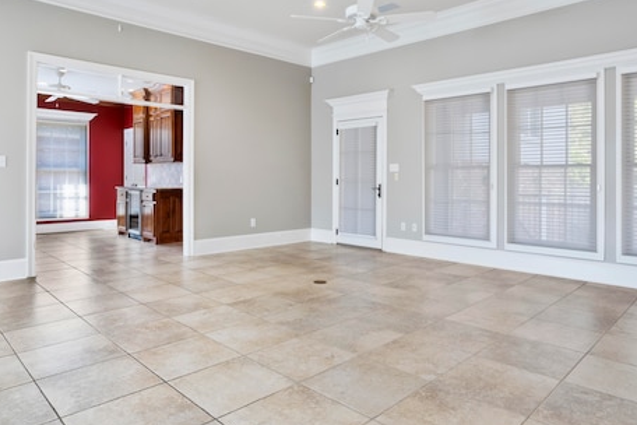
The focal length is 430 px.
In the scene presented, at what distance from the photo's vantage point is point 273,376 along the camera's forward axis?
2.71m

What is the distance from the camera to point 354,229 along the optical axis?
7.58 metres

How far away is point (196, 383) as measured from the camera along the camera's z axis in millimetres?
2619

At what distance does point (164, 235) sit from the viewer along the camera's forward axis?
8094 millimetres

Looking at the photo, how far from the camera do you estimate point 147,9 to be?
5.75 meters

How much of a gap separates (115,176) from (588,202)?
9.92 metres

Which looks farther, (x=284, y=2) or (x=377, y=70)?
(x=377, y=70)

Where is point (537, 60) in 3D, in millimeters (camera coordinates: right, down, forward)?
(2761, -1918, 5272)

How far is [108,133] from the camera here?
411 inches

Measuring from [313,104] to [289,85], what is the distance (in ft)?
2.03

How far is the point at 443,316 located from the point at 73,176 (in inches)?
372

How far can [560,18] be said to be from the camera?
16.6 feet

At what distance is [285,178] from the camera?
7790mm

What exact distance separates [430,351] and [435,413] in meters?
0.80

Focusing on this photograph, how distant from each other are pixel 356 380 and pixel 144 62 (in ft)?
17.2

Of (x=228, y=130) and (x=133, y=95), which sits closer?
(x=228, y=130)

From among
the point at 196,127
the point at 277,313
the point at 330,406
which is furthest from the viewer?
the point at 196,127

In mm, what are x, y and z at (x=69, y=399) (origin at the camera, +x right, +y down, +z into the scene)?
(-1349, 1002, 2440)

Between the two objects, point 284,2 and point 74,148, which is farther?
point 74,148

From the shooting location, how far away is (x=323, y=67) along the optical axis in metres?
7.84

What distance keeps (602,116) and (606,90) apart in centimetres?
30

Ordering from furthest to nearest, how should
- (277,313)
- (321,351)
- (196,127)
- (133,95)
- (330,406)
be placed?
(133,95) → (196,127) → (277,313) → (321,351) → (330,406)

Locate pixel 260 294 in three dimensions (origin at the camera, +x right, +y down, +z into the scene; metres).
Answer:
(-0.60, 0.84, 4.55)
